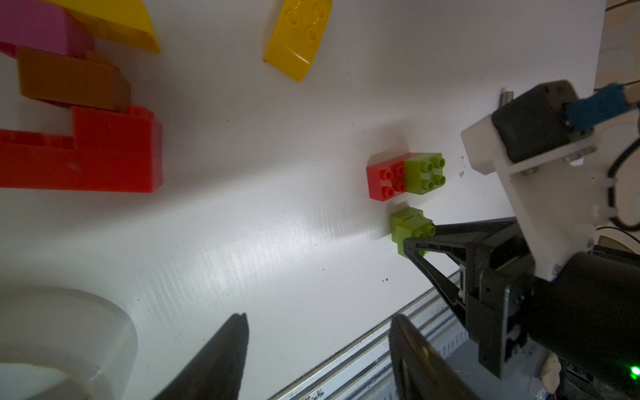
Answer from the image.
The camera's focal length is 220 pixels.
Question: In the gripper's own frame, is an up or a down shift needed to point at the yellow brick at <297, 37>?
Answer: up

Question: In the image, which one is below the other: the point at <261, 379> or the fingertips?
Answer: the point at <261, 379>

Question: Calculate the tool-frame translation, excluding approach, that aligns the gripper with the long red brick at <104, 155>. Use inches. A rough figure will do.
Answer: left by 4 / up by 2

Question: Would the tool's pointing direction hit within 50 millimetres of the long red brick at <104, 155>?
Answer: no

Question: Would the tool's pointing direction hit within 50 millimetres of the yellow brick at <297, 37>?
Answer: no

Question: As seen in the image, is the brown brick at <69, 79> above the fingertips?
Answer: yes

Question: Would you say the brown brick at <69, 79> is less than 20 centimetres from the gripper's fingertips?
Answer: yes

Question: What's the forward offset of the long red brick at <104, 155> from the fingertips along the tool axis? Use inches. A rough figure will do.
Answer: 2

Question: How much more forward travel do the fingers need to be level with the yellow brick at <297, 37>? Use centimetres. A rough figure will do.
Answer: 12

